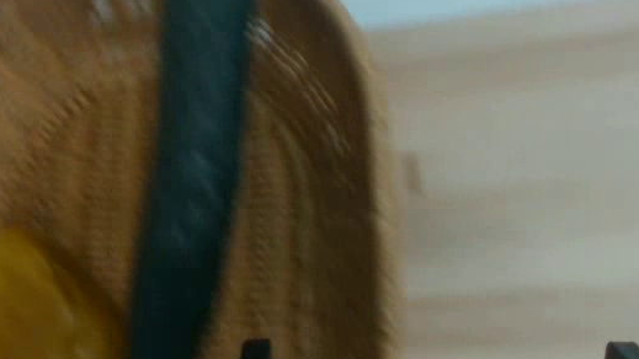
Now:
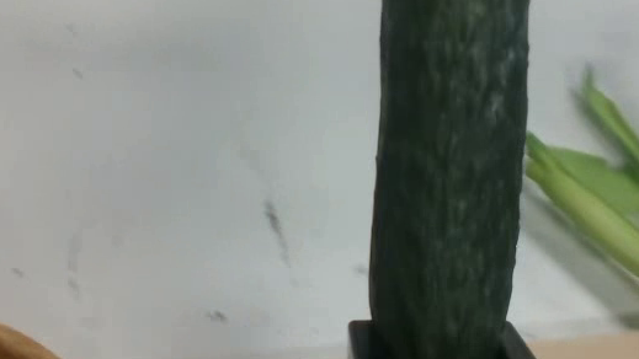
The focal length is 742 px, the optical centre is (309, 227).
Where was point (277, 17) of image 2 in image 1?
out of view
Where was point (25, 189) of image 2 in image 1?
out of view
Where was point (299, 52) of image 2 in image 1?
out of view
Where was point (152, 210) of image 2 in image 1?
out of view
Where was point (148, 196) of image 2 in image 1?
out of view
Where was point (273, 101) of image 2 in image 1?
out of view
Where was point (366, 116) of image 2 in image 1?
out of view
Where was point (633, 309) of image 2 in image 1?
out of view
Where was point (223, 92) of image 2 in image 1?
out of view
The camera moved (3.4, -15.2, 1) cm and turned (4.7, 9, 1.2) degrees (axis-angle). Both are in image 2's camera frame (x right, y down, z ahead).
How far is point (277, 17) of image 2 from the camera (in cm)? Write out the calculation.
In image 1: out of view, so can't triangulate
Depth by eye ≈ 47.7 cm
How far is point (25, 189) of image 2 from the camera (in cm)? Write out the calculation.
In image 1: out of view, so can't triangulate
Depth by eye ≈ 45.1 cm
